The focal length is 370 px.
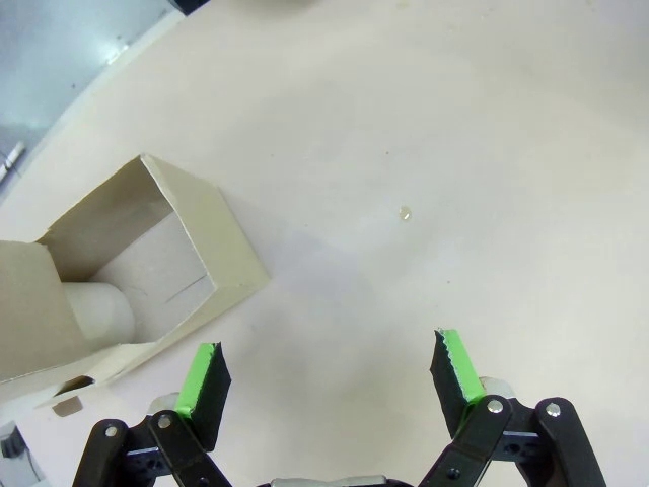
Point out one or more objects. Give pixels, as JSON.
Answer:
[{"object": "brown cardboard carrier", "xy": [228, 244]}]

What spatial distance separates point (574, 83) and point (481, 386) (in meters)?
0.26

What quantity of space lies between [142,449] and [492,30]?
0.33m

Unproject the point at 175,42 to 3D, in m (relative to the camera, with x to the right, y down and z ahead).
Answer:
(-0.132, -0.184, 0.273)

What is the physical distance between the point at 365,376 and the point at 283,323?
65 mm

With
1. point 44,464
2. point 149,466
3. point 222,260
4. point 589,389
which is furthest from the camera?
point 44,464

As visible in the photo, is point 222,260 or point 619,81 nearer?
point 222,260

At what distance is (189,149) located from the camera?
0.857 ft

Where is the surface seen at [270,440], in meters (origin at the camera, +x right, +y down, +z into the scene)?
(-0.039, 0.137, 0.237)

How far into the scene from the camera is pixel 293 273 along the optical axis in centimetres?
24.3

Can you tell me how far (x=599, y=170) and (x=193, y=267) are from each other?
0.31 meters

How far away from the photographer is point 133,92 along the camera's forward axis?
0.901 ft

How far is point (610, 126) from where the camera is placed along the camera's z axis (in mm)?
218

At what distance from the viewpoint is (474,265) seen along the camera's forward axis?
0.746ft

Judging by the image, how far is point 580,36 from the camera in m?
0.23

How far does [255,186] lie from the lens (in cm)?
25.1

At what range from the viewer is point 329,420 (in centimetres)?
23.2
